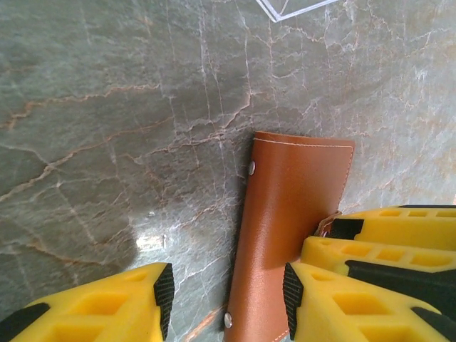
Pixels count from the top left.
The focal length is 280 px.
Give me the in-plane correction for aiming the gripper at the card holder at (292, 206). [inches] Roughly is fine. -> 1in right, 0in up.
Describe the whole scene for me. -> A brown leather case with light stitching and metal studs lies on a grey-green, marble-like surface with pale and rusty veins. Yellow gripper fingers with black ridged pads come in from the bottom and right, close to the case. A bit of a white outlined shape shows at the top edge.
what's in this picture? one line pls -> Yellow and black gripper fingers next to a brown leather case on a veined, stone-look surface.
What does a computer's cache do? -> It keeps frequently used data close at hand so it can be accessed faster.
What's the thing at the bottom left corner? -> It's a yellow gripper finger with a black ridged pad.
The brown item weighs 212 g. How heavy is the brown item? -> 212 g
